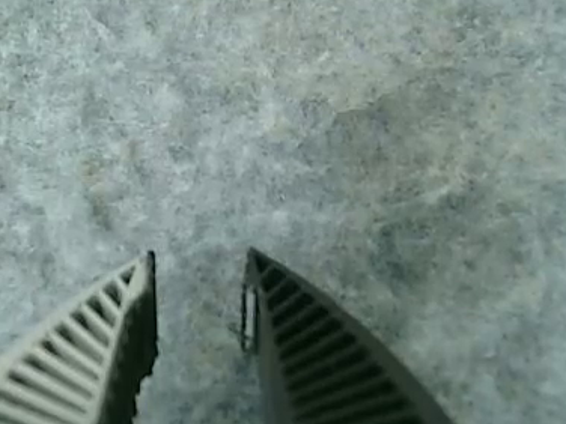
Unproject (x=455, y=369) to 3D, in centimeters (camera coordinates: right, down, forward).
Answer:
(4.0, 3.6, 16.2)

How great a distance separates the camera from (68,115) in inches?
6.78

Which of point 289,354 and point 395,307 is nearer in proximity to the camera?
point 289,354

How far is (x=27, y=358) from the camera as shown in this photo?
105 millimetres

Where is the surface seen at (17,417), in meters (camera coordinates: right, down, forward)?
(-0.036, 0.028, 0.092)

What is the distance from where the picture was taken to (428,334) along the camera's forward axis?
0.164 m

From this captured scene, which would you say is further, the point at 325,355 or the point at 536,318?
the point at 536,318

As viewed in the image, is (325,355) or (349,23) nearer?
(325,355)

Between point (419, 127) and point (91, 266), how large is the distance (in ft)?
0.297

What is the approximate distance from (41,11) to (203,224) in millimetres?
75

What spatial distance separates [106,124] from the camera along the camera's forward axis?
172 millimetres

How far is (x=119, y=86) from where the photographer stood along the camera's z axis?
0.576 feet

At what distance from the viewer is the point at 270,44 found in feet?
0.598

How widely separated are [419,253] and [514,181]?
3.2cm

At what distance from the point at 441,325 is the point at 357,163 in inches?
1.75

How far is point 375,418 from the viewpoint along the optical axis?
9.6 cm

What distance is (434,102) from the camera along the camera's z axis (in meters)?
0.181

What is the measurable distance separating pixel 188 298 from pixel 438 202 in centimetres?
6.7

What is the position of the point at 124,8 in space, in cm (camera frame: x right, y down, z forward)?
(-4.3, -5.6, 18.2)

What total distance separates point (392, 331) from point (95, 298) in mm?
74

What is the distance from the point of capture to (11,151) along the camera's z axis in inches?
6.62
